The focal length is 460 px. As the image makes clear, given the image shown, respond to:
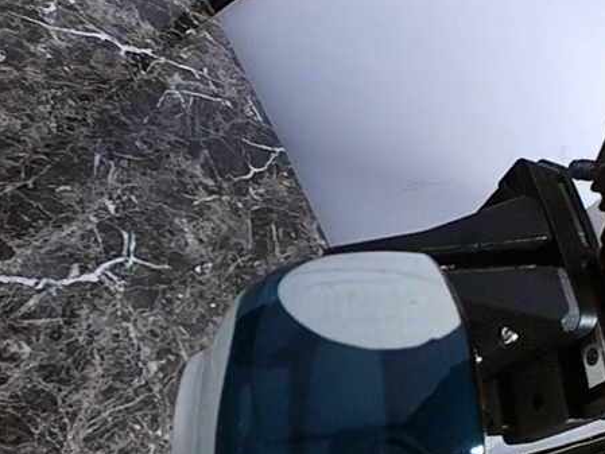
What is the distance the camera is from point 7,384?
22.8cm

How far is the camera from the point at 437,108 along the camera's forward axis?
0.695 m

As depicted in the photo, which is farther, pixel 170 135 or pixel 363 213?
pixel 363 213

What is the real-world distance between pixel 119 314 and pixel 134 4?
1.307 ft

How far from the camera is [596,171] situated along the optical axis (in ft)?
0.415

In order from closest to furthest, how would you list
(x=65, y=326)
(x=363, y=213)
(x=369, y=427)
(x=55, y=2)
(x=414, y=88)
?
(x=369, y=427)
(x=65, y=326)
(x=55, y=2)
(x=414, y=88)
(x=363, y=213)

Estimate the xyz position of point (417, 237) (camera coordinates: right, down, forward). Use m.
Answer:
(0.037, 0.003, 0.145)

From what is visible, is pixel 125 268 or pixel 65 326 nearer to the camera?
pixel 65 326

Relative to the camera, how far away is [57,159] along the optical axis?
33.1 cm

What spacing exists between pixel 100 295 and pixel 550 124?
2.133 feet

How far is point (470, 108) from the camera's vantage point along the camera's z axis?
2.213ft

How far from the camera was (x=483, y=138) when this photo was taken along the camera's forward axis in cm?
67.6

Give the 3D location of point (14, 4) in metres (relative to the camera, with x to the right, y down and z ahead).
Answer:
(-0.262, -0.213, 0.338)

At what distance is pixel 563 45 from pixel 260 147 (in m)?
0.493

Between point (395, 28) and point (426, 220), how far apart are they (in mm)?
314

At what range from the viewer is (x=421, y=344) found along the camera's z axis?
84mm

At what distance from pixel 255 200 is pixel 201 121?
0.119 m

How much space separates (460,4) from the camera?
64.6cm

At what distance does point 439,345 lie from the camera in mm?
84

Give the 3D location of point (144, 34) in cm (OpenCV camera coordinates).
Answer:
(-18.7, -23.7, 50.7)

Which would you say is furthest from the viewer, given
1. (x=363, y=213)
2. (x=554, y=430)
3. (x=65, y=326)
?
(x=363, y=213)

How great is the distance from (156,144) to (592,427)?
839 millimetres
